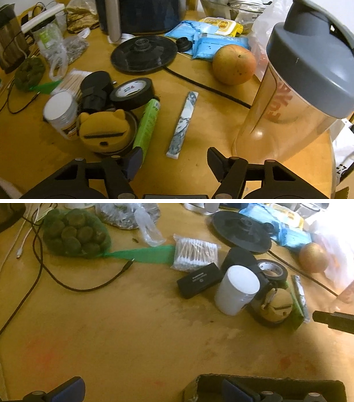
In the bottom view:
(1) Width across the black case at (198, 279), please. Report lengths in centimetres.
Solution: 3.2
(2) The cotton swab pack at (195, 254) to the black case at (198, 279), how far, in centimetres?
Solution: 5.4
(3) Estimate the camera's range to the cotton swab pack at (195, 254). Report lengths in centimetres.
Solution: 32.1
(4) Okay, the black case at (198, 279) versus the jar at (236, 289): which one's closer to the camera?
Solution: jar
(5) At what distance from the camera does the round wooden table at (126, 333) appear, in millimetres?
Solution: 273
